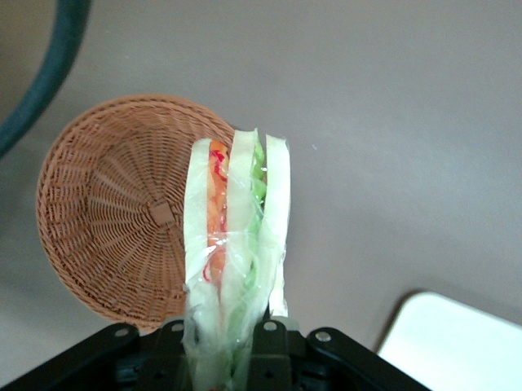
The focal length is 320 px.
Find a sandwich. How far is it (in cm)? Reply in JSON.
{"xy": [237, 229], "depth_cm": 13.0}
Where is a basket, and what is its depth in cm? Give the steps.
Pixel: (115, 221)
Edges: (92, 309), (154, 94)
Size in the image = sqrt((154 - 92)^2 + (309 - 94)^2) = 224 px
Actual size ≈ 27.9 cm
Depth = focal length * actual size / size in the image = 320 * 27.9 / 224 = 39.9 cm
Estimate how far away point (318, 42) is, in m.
0.39
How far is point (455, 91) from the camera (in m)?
0.38
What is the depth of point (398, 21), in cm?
37.5
